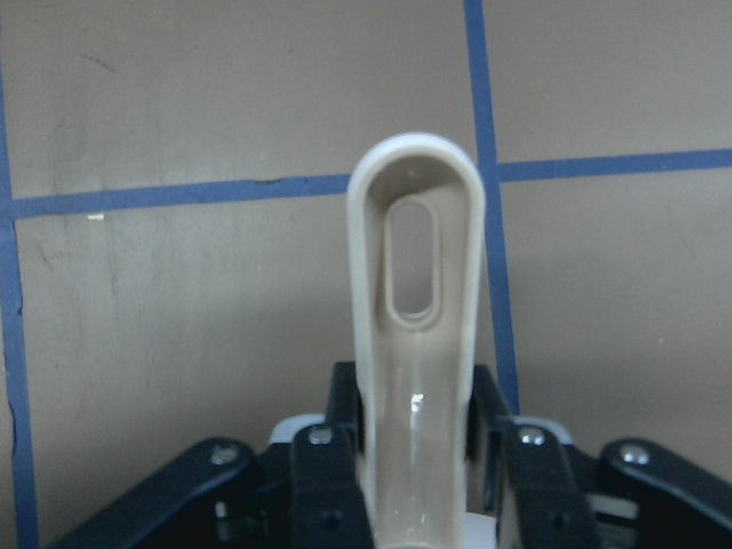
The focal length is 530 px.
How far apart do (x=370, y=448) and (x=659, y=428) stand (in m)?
0.19

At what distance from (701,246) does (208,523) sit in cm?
27.4

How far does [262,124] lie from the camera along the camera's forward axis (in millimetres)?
269

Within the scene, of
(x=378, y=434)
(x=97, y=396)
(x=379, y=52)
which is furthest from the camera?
(x=379, y=52)

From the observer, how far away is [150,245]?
26.2 centimetres

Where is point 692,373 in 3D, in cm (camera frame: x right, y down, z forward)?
(16.2, 5.1, 26.6)

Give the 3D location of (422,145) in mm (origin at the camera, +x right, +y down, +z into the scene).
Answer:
(13, -33, 137)

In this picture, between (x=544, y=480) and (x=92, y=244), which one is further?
(x=92, y=244)

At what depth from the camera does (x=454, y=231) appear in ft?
0.50

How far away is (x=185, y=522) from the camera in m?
0.09

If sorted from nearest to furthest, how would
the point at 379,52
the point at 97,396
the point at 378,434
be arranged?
1. the point at 378,434
2. the point at 97,396
3. the point at 379,52

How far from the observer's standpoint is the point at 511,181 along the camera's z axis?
271 millimetres

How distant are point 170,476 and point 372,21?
25.1cm

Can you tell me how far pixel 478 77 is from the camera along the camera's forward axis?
0.28 metres

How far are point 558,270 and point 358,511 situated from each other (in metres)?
0.21

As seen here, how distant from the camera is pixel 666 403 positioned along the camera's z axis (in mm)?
264

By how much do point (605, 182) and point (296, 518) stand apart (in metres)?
0.25

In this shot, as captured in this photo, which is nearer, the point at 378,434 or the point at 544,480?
the point at 544,480

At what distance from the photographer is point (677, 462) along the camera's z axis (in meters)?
0.10

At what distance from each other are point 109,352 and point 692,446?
0.955 feet

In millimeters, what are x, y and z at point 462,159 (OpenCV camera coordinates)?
(25, -31, 145)

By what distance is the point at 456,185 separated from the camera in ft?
0.49

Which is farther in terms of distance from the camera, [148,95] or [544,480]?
[148,95]
